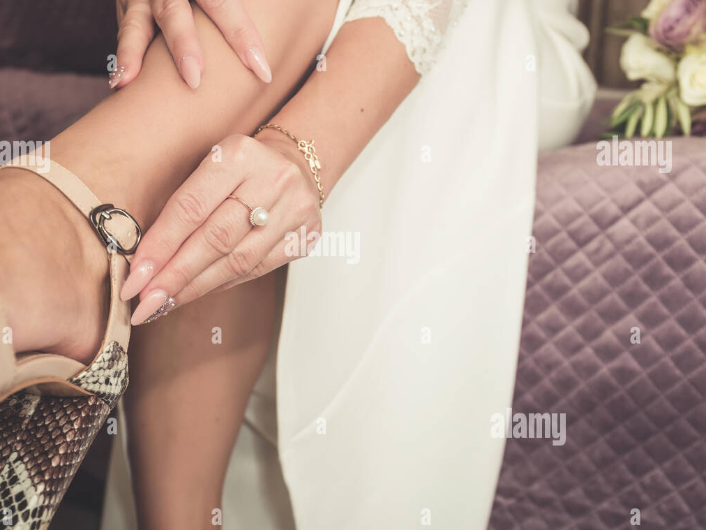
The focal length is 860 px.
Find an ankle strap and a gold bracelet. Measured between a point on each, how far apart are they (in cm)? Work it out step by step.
Ankle strap: at (87, 204), depth ≈ 53.7 cm
Gold bracelet: at (306, 155), depth ≈ 60.9 cm
Difference in the image plane ≈ 14.1 cm
Depth difference = 60.9 - 53.7 = 7.2 cm
Distance = √(difference in the image plane² + depth difference²) = √(14.1² + 7.2²) = 15.8 cm
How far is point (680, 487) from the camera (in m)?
0.77
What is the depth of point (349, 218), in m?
0.76
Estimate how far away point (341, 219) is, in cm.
76.1
